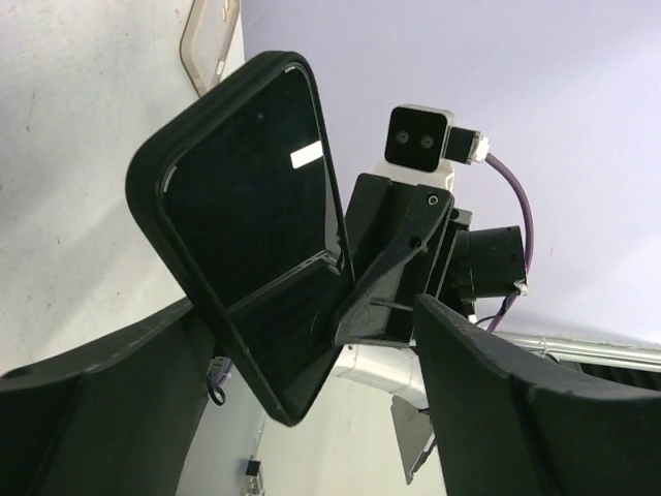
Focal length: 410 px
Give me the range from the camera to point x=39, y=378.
about 6.8cm
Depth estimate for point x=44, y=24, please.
about 22.4cm
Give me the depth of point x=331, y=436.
about 125.7cm
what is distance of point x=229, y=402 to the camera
about 67.1cm
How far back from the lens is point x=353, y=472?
about 118.7cm
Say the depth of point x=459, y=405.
about 9.6cm
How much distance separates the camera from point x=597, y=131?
about 62.7cm
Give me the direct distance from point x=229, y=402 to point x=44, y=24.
about 58.3cm
